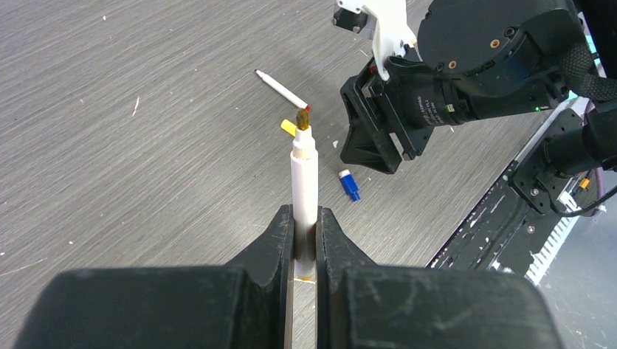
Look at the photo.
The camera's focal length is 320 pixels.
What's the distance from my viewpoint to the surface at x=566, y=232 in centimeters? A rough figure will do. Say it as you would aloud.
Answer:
Forty-six centimetres
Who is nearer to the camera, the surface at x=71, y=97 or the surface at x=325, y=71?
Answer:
The surface at x=71, y=97
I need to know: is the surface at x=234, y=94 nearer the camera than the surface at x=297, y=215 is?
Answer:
No
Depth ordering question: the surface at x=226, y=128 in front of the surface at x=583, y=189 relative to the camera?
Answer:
Yes
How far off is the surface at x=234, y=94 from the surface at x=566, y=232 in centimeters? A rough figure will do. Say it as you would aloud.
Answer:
Fifty-one centimetres
